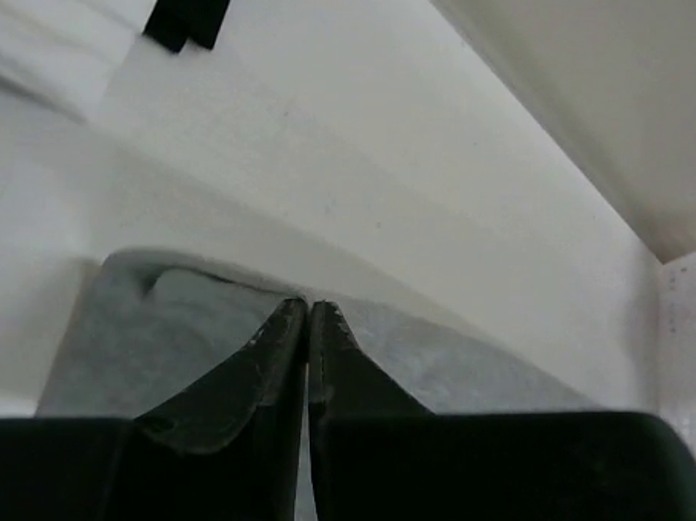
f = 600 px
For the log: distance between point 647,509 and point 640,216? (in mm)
772 mm

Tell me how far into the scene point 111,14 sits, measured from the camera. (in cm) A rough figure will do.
24 cm

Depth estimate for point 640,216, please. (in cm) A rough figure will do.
72 cm

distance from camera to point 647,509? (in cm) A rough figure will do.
3 cm

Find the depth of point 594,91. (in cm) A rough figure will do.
55 cm

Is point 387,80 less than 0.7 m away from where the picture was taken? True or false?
true

